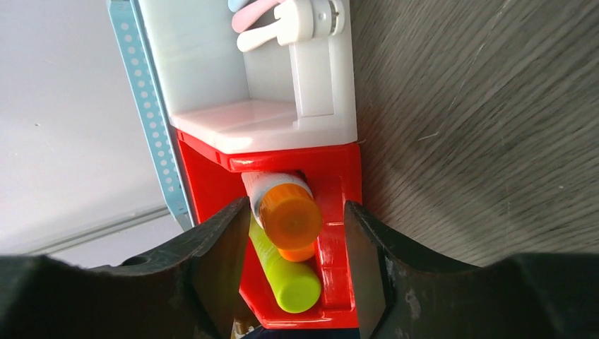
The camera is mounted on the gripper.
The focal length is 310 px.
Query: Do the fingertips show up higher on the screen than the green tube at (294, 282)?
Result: Yes.
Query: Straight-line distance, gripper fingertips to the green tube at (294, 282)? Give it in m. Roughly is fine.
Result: Roughly 0.06m.
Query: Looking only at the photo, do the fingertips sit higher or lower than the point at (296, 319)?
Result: Higher.
